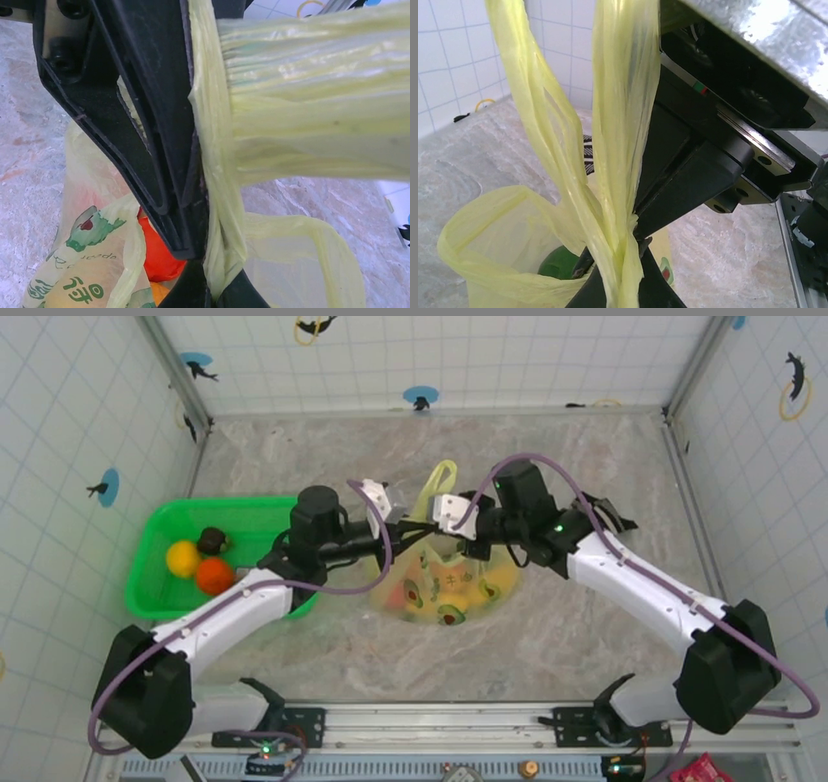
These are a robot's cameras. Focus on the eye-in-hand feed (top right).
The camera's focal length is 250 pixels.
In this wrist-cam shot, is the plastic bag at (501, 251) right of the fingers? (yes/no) No
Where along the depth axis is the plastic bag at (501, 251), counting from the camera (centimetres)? 33.1
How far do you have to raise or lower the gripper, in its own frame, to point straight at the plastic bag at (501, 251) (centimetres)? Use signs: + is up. -19.3
